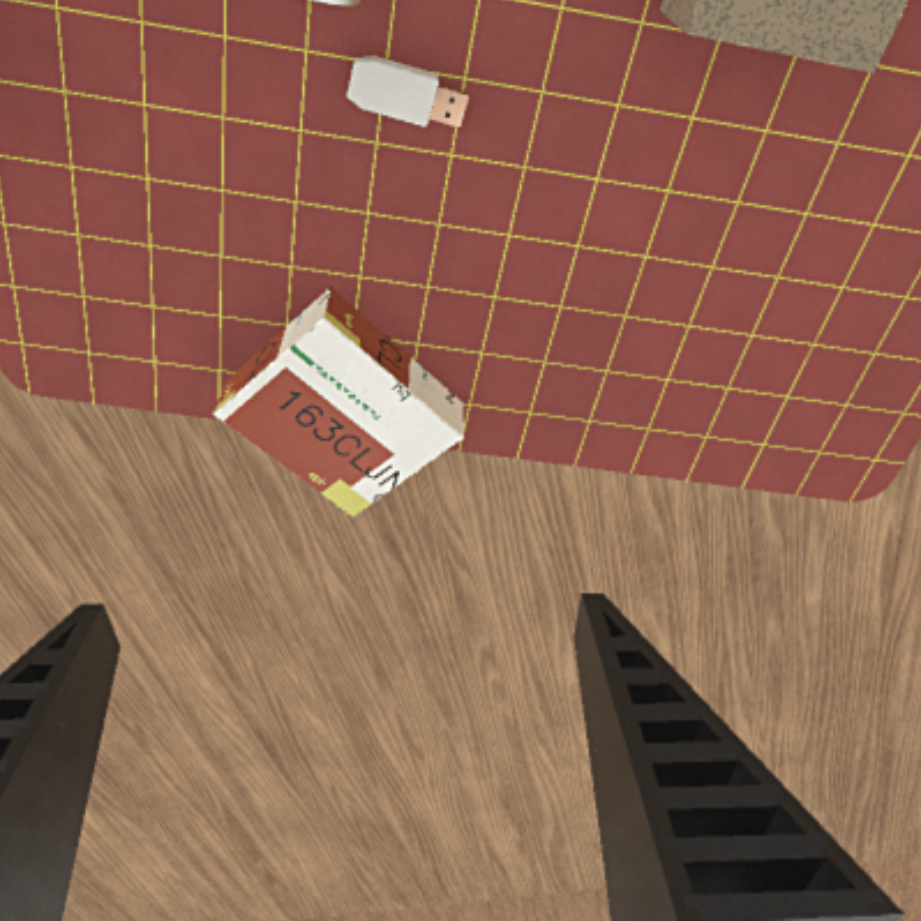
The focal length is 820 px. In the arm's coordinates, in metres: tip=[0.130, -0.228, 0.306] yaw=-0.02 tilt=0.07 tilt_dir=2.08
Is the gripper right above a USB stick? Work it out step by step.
USB stick: pixel (405, 93)
Going straight down, the gripper lands at: (406, 118)
Gap right in the image ≈ 0.000 m
Gap up in the image ≈ 0.009 m
Image right, in the arm's axes = (cos(yaw), sin(yaw)) = (cos(-0.02), sin(-0.02)) = (1.000, -0.020)
Image up, in the arm's axes = (-sin(yaw), cos(yaw)) = (0.020, 1.000)
Move = gap right × image right + gap up × image up = 0.000 × (1.000, -0.020) + 0.009 × (0.020, 1.000) = (0.000, 0.009) m
Target = tip + move = (0.130, -0.228) + (0.000, 0.009) = (0.130, -0.219) m
Distance to move = √(0.000² + 0.009²) = 0.009 m
Lined up (within 0.02 m)? 0.009 < 0.02, so yes
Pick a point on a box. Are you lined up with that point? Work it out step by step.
Box: pixel (340, 405)
Going straight down, the gripper lands at: (406, 118)
Gap right in the image ≈ -0.029 m
Gap up in the image ≈ -0.115 m
Image right, in the arm's axes = (cos(yaw), sin(yaw)) = (cos(-0.02), sin(-0.02)) = (1.000, -0.020)
Image up, in the arm's axes = (-sin(yaw), cos(yaw)) = (0.020, 1.000)
Move = gap right × image right + gap up × image up = -0.029 × (1.000, -0.020) + (-0.115) × (0.020, 1.000) = (-0.031, -0.114) m
Target = tip + move = (0.130, -0.228) + (-0.031, -0.114) = (0.099, -0.342) m
Distance to move = √((-0.031)² + (-0.114)²) = 0.118 m
Lined up (within 0.02 m)? 0.118 ≥ 0.02, so no
